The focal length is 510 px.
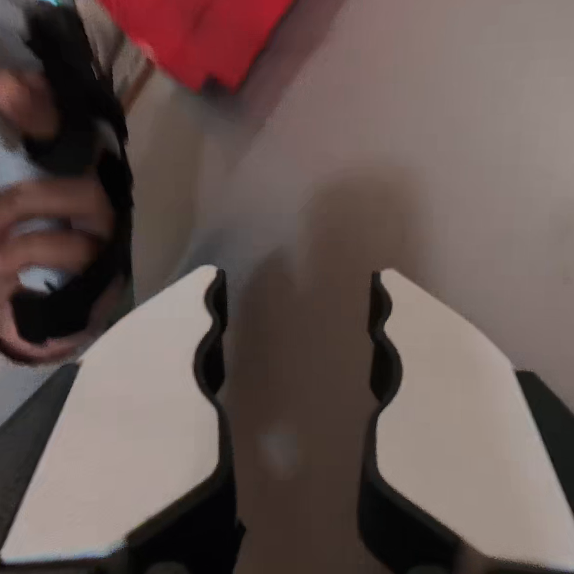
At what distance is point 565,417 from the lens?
0.271 feet

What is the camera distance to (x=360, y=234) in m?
0.217

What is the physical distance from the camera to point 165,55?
363mm

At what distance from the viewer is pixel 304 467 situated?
186 millimetres

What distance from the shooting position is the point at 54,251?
0.225 meters

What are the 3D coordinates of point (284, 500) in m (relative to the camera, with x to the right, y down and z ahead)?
(-0.001, 0.079, 0.186)

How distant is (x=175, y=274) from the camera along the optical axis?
35.0 cm

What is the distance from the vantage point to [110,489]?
7.1 cm

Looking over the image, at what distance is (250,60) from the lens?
393 mm

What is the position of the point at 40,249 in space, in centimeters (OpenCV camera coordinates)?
(-10.6, -1.5, 22.4)

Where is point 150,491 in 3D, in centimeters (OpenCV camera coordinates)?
(-1.9, 2.9, 7.0)

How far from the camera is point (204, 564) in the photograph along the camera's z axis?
0.197 m
